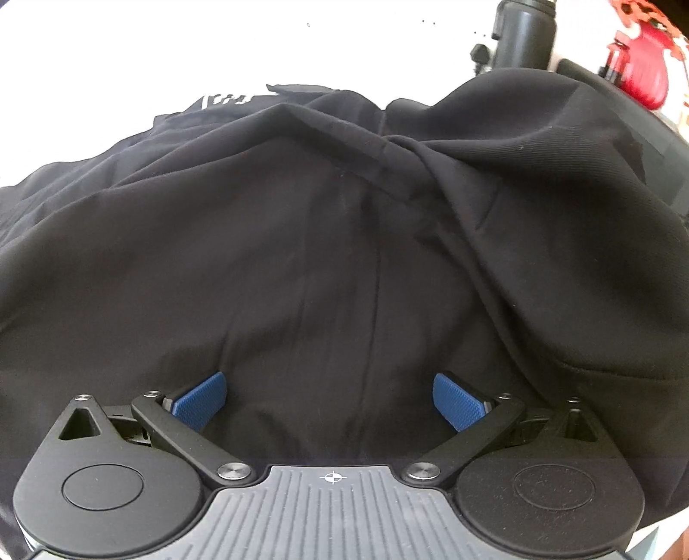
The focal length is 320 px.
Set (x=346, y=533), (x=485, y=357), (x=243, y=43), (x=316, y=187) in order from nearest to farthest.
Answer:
(x=346, y=533) → (x=485, y=357) → (x=316, y=187) → (x=243, y=43)

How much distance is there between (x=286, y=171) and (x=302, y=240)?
57 millimetres

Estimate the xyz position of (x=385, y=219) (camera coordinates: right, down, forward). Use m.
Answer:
(0.034, -0.049, 0.186)

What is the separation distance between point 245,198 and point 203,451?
0.161 meters

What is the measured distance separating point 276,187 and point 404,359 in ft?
0.423

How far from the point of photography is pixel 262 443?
0.427 ft

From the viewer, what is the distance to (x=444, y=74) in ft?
1.340

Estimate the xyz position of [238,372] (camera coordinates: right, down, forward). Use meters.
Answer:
(-0.042, 0.033, 0.146)

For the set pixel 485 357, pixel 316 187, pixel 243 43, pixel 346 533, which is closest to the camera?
pixel 346 533

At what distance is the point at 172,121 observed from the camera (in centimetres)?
28.2

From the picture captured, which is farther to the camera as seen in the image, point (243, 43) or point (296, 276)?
point (243, 43)

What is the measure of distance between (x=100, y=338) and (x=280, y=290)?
11.1 centimetres

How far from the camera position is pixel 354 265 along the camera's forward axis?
0.171 metres

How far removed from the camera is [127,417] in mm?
76

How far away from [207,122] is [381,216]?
22.4cm

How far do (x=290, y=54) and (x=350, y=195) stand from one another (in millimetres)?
372

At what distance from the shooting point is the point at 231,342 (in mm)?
150

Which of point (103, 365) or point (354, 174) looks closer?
point (103, 365)

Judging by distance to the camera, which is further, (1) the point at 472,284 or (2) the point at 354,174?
(2) the point at 354,174

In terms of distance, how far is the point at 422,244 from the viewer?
6.94 inches

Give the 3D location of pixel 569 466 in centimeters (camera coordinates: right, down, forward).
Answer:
(5.1, 3.5, 4.8)

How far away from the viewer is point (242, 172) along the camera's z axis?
0.194 meters

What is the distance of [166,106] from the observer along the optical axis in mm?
376
